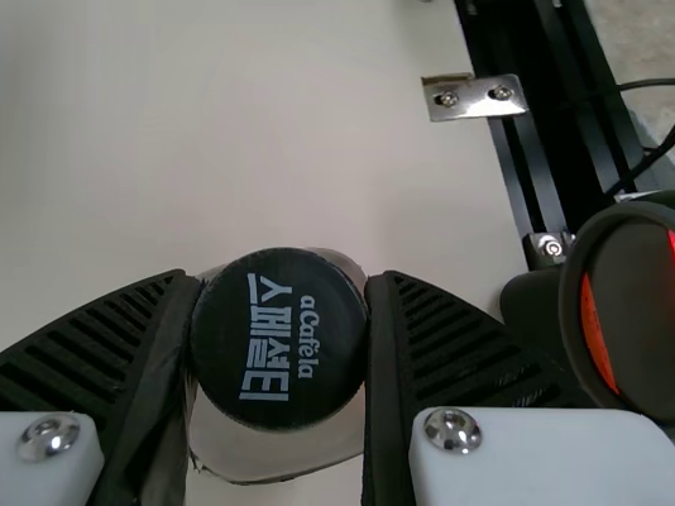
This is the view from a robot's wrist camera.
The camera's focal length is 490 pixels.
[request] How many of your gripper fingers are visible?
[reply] Two fingers
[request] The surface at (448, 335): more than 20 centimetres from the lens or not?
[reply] nope
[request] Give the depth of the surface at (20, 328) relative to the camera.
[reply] 29 centimetres
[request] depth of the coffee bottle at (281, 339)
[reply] 10 centimetres
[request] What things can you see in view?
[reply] I can see a bottle with a dark lid between my gripper fingers, a pale surface, a black metal rail with a small silver bracket, a dark round object with red inside it, and some black cable.
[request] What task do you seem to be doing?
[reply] I seem to be grasping an item between my fingers, either to pick it up or to put it down.
